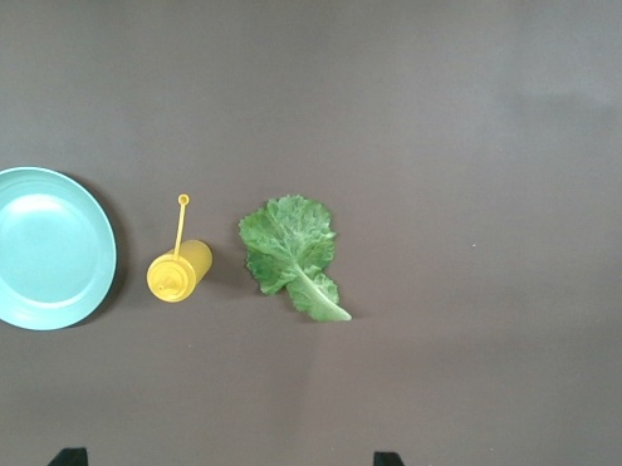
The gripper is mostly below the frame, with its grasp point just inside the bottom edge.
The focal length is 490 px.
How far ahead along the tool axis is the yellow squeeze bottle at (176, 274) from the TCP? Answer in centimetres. Approx. 30.5 cm.
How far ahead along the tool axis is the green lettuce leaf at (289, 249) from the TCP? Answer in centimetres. Approx. 43.4 cm.
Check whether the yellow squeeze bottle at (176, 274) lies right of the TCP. Nope.
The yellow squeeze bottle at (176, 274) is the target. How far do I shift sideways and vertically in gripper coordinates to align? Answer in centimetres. Left: 7.2 cm and up: 3.6 cm.
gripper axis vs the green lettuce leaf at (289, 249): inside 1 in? Nope.
